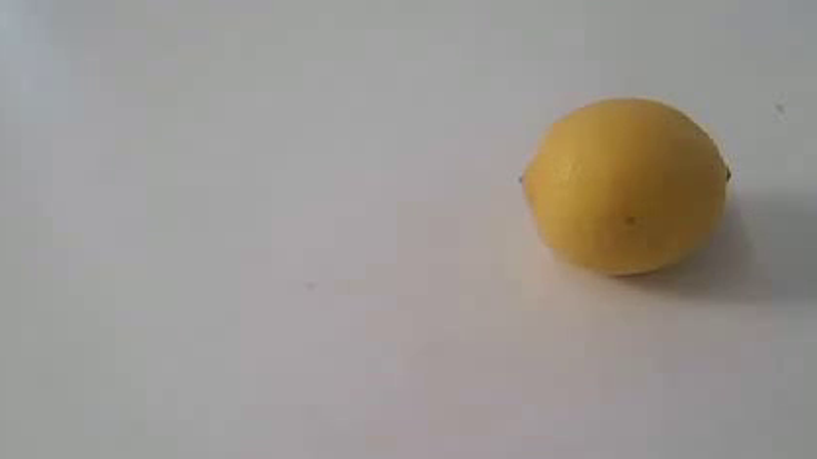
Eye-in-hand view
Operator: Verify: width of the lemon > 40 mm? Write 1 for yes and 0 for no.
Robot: 1
